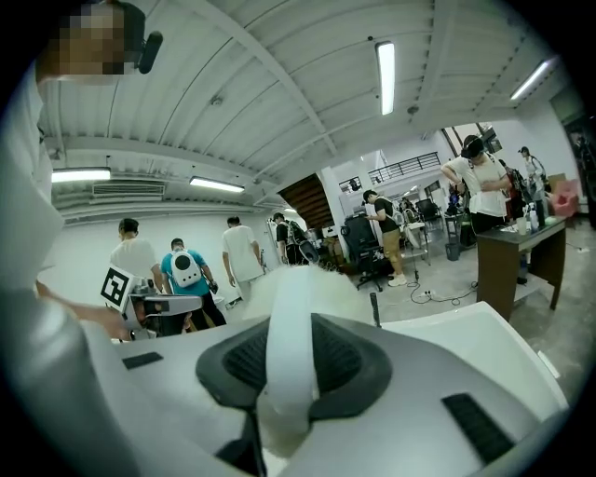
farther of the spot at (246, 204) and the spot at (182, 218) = The spot at (246, 204).
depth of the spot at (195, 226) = 9.5 feet.
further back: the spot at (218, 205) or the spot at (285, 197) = The spot at (285, 197).
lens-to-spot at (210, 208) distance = 10.0 feet.
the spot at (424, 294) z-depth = 4.5 feet.
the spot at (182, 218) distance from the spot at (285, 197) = 9.4 feet.
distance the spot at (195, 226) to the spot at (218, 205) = 2.6 feet.
